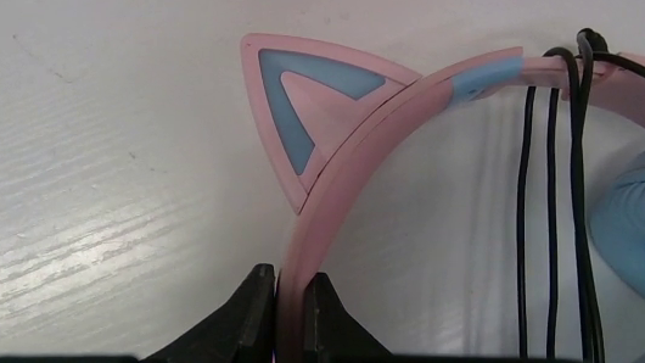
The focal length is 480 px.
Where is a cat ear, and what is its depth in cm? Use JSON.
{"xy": [312, 88], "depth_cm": 13.5}
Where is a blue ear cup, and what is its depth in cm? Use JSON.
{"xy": [644, 224], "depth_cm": 15.3}
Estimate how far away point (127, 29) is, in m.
0.16
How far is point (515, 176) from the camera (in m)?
0.18
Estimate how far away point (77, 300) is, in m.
0.16
